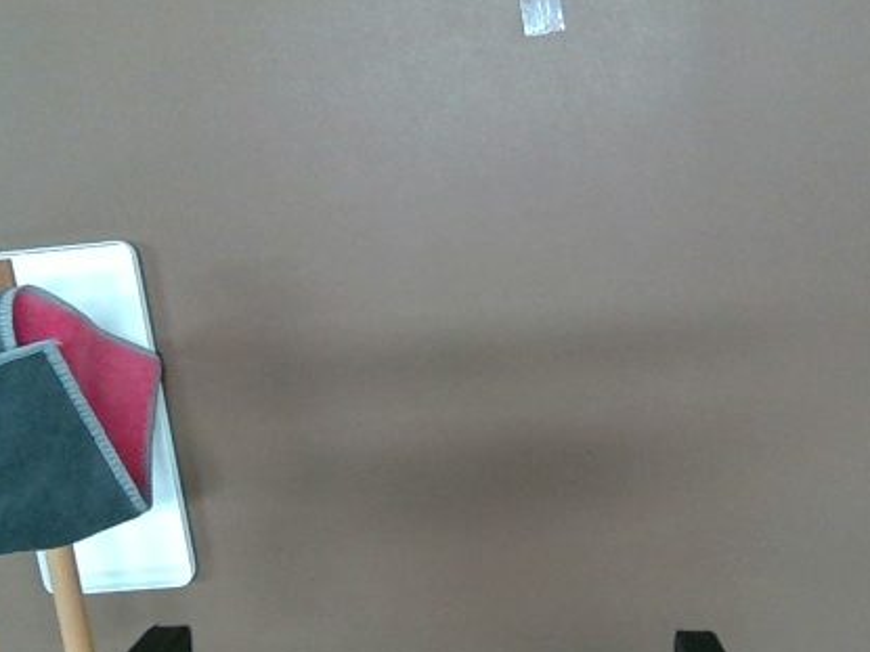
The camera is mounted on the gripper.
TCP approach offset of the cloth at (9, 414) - 259 mm
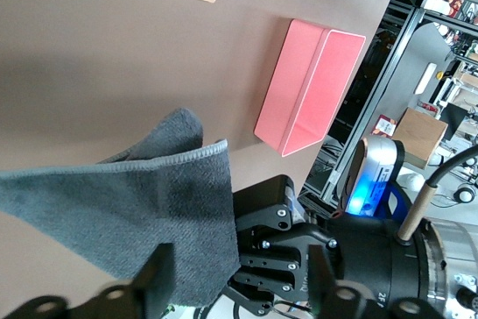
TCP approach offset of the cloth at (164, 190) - 25 mm
